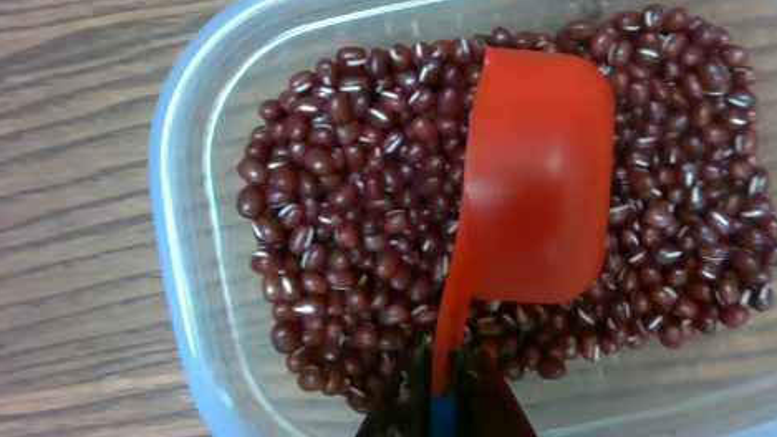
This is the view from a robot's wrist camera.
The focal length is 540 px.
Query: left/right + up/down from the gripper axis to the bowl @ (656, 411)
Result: It's 67 millimetres to the right and 78 millimetres down.
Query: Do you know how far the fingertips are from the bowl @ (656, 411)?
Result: Distance is 120 millimetres.
